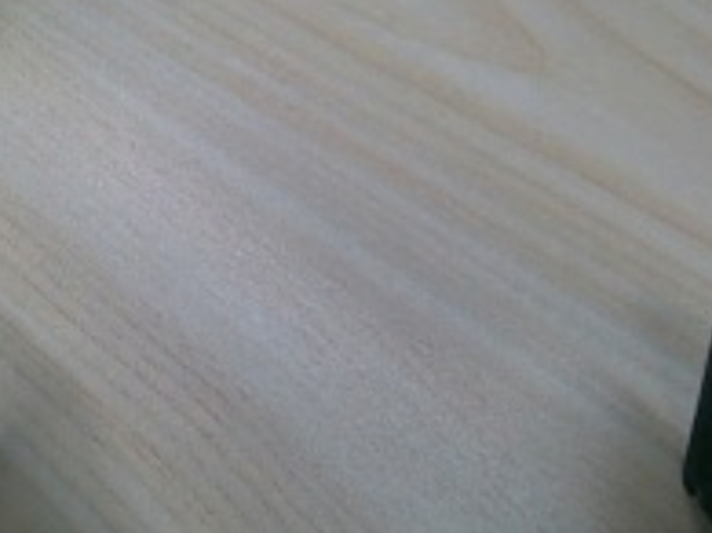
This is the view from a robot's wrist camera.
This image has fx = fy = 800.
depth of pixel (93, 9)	0.131 m
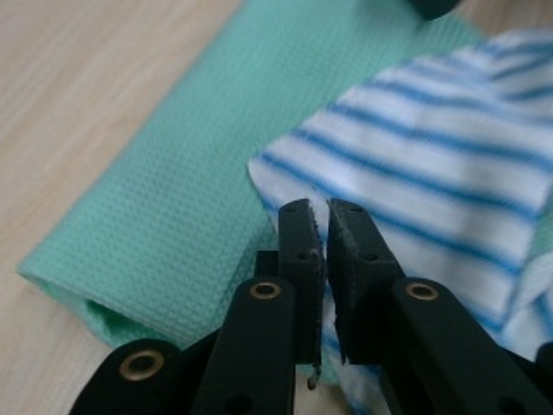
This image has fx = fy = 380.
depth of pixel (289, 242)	0.083 m
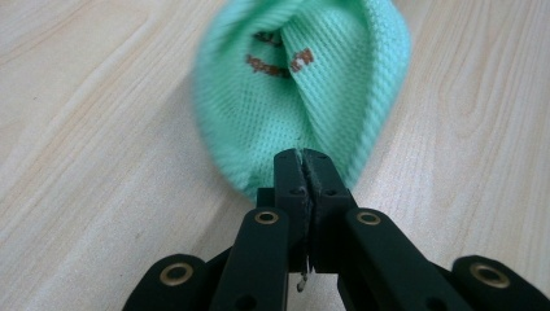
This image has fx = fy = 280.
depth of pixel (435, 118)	0.136 m
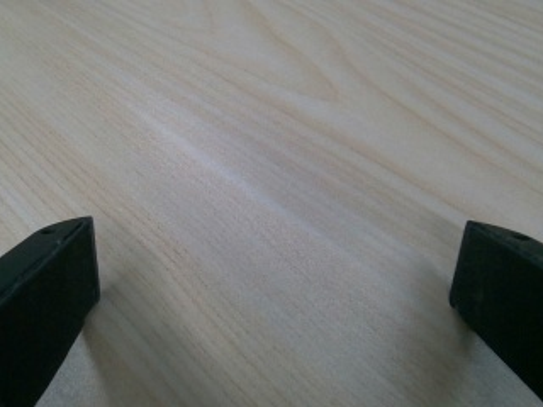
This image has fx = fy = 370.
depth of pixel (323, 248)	0.106 m
